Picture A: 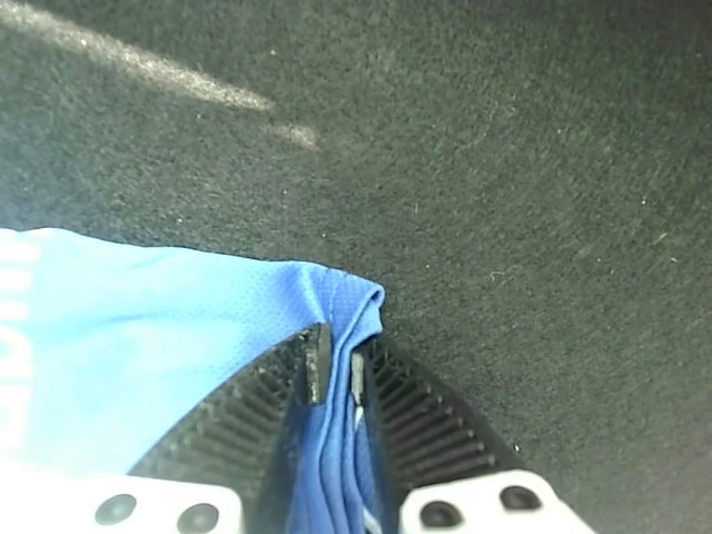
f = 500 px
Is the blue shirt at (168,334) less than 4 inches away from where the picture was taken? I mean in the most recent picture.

no

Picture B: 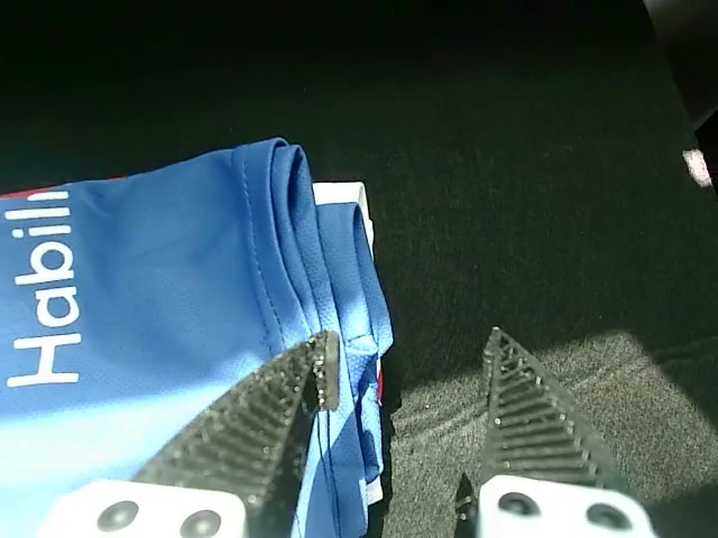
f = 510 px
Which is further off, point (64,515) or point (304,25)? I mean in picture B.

point (304,25)

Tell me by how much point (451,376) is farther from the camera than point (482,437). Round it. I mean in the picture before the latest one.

about 2 inches

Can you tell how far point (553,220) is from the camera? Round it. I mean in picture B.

about 11 inches

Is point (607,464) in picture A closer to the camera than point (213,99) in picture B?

yes

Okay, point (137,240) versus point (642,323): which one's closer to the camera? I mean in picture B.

point (137,240)

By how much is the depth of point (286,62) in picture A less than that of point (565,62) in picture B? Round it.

7 inches

